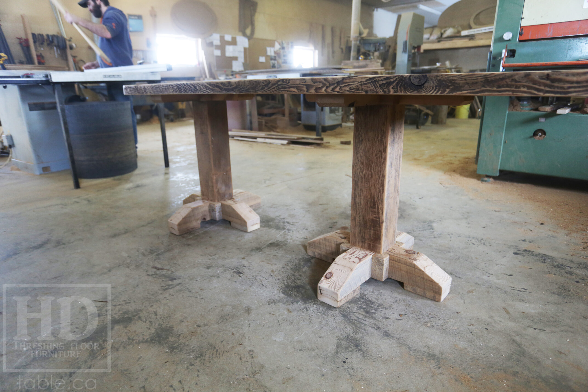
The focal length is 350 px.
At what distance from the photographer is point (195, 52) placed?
7996 mm

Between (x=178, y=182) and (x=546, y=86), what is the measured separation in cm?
266

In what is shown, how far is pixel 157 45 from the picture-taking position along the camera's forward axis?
7.32 meters

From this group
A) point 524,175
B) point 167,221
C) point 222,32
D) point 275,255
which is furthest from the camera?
point 222,32

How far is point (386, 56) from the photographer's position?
8203mm

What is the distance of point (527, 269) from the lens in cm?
153

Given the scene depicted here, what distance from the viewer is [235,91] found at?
1.31 meters

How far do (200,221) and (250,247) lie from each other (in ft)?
1.46

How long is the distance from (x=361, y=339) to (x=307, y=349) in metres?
0.18

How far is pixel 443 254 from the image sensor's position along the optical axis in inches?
66.5

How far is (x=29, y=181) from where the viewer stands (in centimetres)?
304

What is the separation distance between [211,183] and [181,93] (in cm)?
62

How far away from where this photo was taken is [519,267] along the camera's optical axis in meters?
1.55

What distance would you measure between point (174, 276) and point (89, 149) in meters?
2.01

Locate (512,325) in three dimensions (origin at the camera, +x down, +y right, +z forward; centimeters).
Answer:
(44, 74, 118)

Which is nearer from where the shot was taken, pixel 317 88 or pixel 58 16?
pixel 317 88

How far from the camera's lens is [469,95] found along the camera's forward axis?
1003 millimetres

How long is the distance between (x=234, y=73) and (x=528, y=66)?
5540mm

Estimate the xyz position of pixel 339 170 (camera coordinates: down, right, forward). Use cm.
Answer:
(-23, 42, 326)

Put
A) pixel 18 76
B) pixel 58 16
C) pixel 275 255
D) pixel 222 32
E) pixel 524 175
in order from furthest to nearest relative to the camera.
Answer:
1. pixel 222 32
2. pixel 58 16
3. pixel 524 175
4. pixel 18 76
5. pixel 275 255

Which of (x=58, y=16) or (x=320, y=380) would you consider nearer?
(x=320, y=380)

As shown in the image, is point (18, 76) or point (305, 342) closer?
point (305, 342)

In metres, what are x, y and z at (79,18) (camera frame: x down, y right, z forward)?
(-1.57, -1.90, 3.10)
